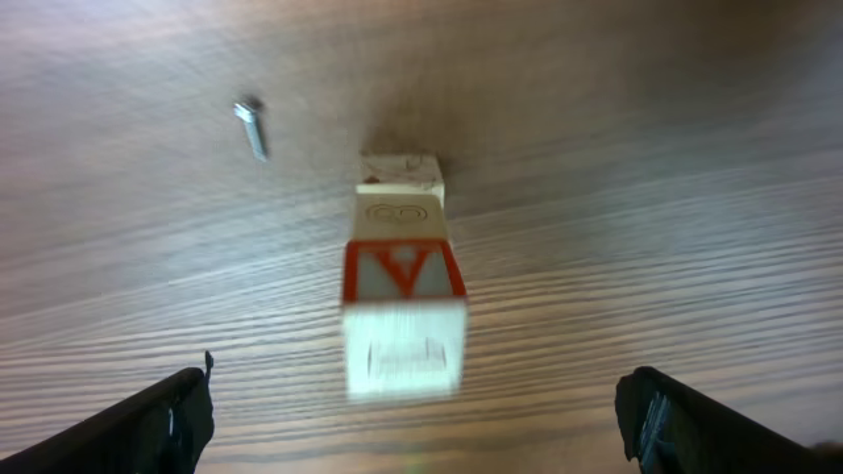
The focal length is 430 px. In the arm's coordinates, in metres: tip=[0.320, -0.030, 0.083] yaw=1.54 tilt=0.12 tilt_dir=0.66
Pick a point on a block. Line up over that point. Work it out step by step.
Block: pixel (393, 173)
Spot straight below the gripper: (414, 351)
Error right in the picture ≈ -0.005 m
Error up in the picture ≈ 0.018 m
Picture right, in the arm's axes = (cos(yaw), sin(yaw)) = (cos(1.54), sin(1.54)) = (0.031, 1.000)
Picture up, in the arm's axes = (-sin(yaw), cos(yaw)) = (-1.000, 0.031)
Move = error right × picture right + error up × picture up = -0.005 × (0.031, 1.000) + 0.018 × (-1.000, 0.031) = (-0.018, -0.004) m
New position = tip + move = (0.320, -0.030) + (-0.018, -0.004) = (0.302, -0.034) m
Length of the move = √((-0.018)² + (-0.004)²) = 0.018 m
Already lined up (within 0.02 m)? 0.018 < 0.02, so yes
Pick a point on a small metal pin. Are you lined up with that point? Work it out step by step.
Small metal pin: pixel (244, 107)
Spot straight below the gripper: (414, 351)
Error right in the picture ≈ -0.058 m
Error up in the picture ≈ 0.037 m
Picture right, in the arm's axes = (cos(yaw), sin(yaw)) = (cos(1.54), sin(1.54)) = (0.031, 1.000)
Picture up, in the arm's axes = (-sin(yaw), cos(yaw)) = (-1.000, 0.031)
Move = error right × picture right + error up × picture up = -0.058 × (0.031, 1.000) + 0.037 × (-1.000, 0.031) = (-0.039, -0.057) m
New position = tip + move = (0.320, -0.030) + (-0.039, -0.057) = (0.281, -0.087) m
Length of the move = √((-0.039)² + (-0.057)²) = 0.069 m
Lined up (within 0.02 m)? 0.069 ≥ 0.02, so no
